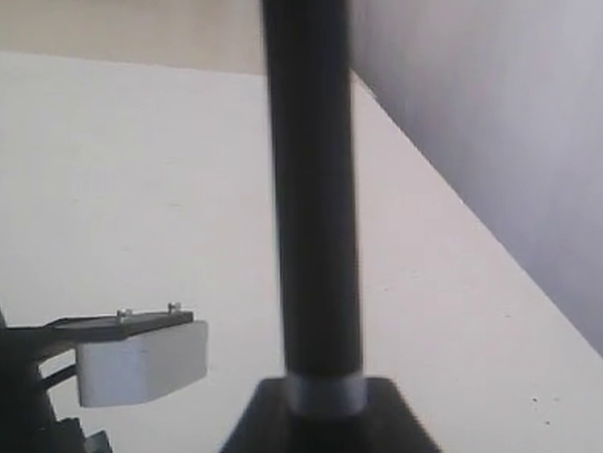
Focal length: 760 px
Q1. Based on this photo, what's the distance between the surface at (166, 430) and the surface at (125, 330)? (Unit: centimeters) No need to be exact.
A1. 19 cm.

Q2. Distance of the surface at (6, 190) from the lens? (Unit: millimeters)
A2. 638 mm.

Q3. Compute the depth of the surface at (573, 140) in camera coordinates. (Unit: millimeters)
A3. 733 mm.

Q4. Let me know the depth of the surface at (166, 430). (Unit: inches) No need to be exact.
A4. 16 in.

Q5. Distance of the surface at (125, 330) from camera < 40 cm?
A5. Yes.

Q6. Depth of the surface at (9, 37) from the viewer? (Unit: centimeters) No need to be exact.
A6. 102 cm.

